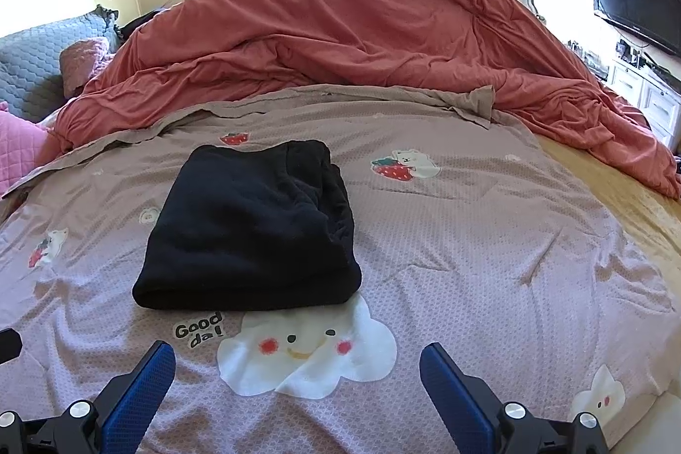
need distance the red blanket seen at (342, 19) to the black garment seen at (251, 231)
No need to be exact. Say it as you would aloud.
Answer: Sixty-six centimetres.
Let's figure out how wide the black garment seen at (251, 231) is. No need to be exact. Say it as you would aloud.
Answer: Twenty centimetres.
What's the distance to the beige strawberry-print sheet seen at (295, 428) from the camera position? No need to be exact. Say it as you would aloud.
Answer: Eighteen centimetres.
